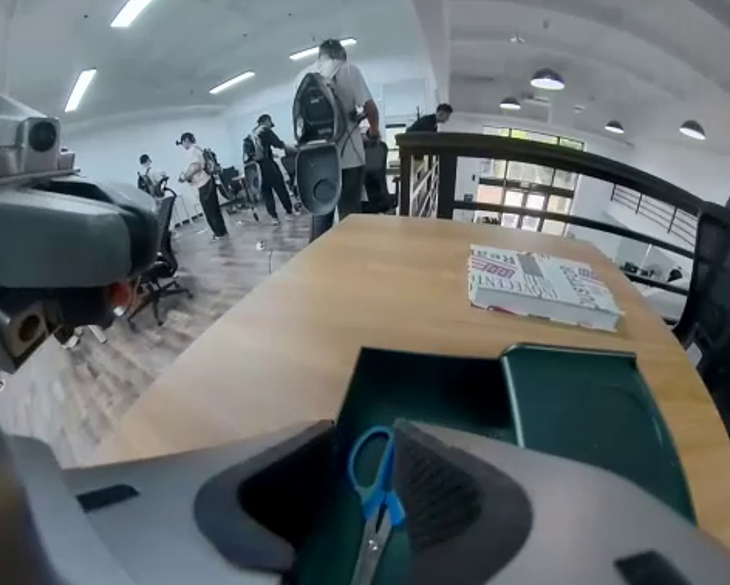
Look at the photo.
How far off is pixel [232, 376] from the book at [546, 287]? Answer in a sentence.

The 3D distance between the book at [546, 287] and pixel [232, 376] comes to 45.4 cm.

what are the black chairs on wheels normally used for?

sitting at a desk

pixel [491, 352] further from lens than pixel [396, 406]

Yes

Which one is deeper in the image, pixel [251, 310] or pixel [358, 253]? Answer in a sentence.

Of pixel [358, 253] and pixel [251, 310], the one sitting further away is pixel [358, 253].

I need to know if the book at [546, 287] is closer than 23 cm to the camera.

No

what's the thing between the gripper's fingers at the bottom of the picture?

it's a pair of scissors with blue handles.

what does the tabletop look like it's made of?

light wood

